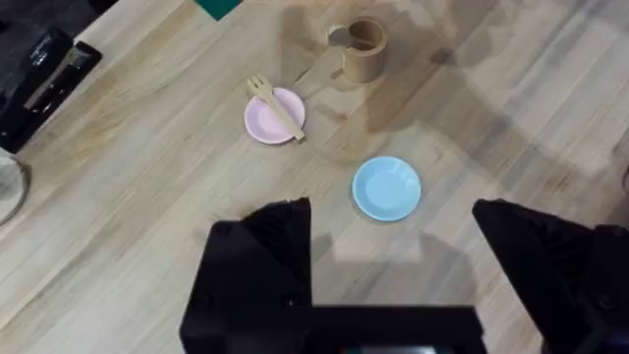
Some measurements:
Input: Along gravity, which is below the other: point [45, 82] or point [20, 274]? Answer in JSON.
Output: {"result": "point [20, 274]"}
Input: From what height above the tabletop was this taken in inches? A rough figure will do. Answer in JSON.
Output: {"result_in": 17}
